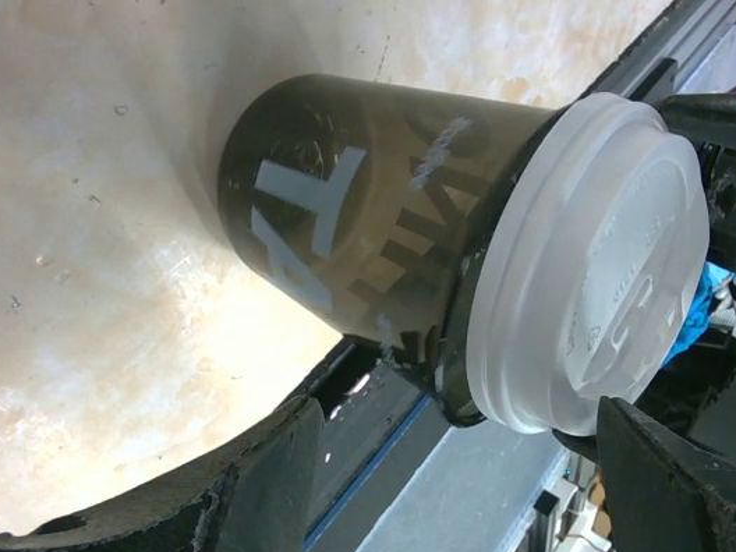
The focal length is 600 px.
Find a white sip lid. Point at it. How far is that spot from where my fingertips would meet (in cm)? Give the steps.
Where the fingertips would meet: pixel (457, 413), depth ≈ 14.9 cm
White sip lid: pixel (601, 237), depth ≈ 12.2 cm
Forward = object depth - fingertip depth = 12.2 - 14.9 = -2.7 cm
Right of the fingertips ≈ 2.9 cm
Down from the fingertips ≈ -3.9 cm
Distance = √(forward² + right² + down²) = √((-2.7)² + 2.9² + (-3.9)²) = 5.6 cm
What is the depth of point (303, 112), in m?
0.158
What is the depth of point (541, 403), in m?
0.134
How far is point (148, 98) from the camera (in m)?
0.149
